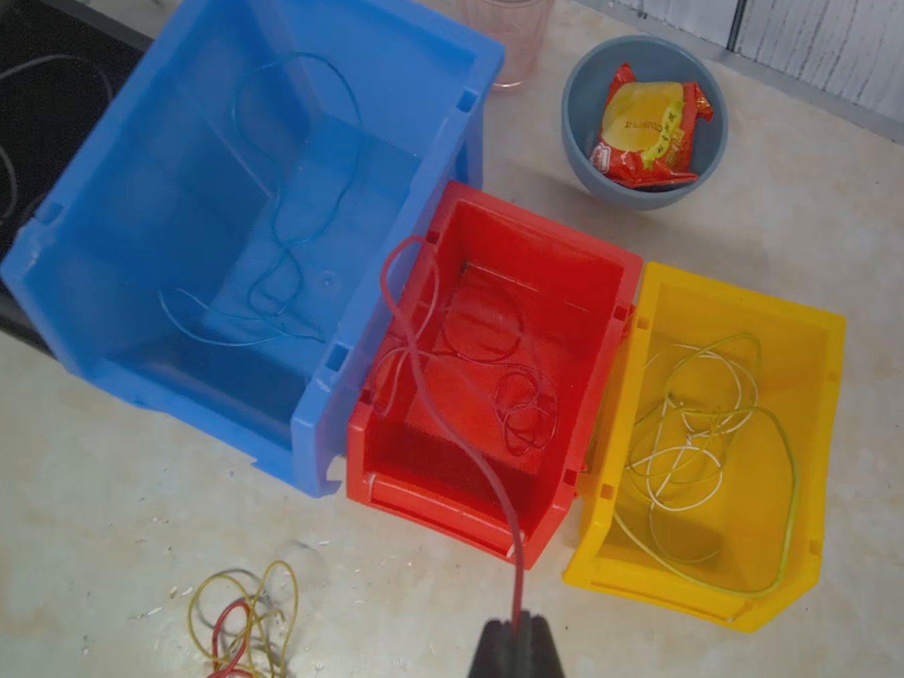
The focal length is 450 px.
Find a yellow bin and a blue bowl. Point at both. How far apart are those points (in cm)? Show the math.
Yellow bin: at (686, 544), depth ≈ 30.7 cm
Blue bowl: at (659, 61), depth ≈ 32.4 cm
Offset in the image plane ≈ 32.0 cm
Depth offset = 32.4 - 30.7 = 1.7 cm
Straight-line distance = √(offset in the image plane² + depth offset²) = √(32.0² + 1.7²) = 32.0 cm
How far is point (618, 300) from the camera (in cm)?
24.9
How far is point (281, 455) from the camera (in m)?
0.248
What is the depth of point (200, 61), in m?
0.226
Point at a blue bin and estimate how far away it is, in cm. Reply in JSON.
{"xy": [281, 141], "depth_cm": 29.8}
